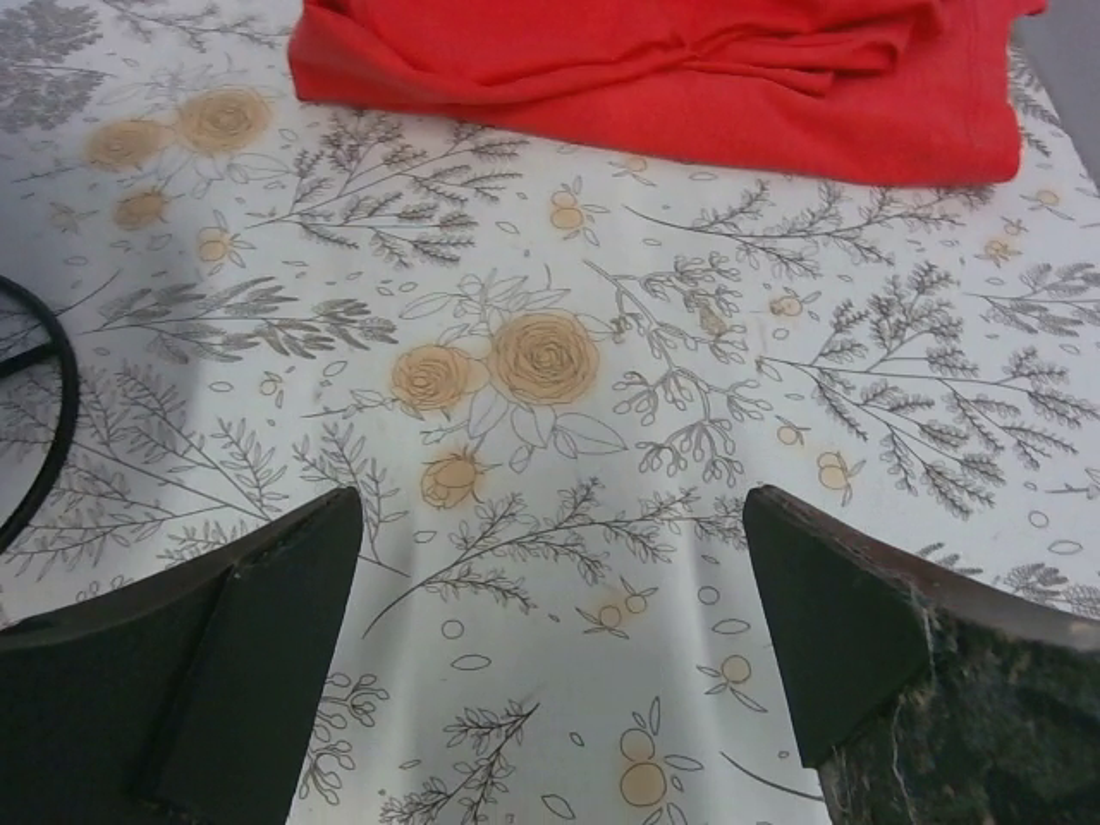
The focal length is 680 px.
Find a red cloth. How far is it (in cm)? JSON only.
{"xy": [849, 90], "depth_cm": 28.3}
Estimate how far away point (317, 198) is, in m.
0.272
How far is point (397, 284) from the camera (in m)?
0.255
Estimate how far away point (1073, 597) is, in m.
0.213
